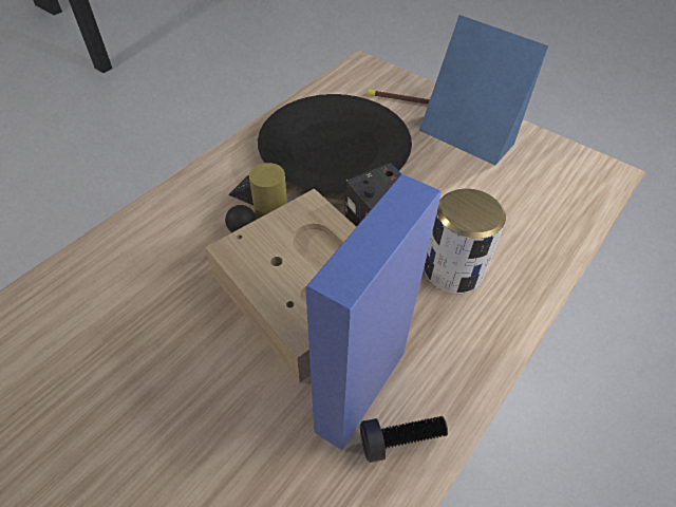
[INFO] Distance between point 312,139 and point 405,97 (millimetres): 187
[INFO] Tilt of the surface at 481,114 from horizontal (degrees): 68
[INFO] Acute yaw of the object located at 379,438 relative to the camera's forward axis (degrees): 77
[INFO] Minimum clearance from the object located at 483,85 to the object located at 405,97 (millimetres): 13
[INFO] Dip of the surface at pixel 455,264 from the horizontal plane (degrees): 90
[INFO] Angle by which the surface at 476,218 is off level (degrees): 0
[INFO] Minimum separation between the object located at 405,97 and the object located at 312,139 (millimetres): 40
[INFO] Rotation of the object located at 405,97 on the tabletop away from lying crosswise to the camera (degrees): 14
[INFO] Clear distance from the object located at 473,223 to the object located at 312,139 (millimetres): 123
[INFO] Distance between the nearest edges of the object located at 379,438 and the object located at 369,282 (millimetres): 4
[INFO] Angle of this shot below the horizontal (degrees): 51
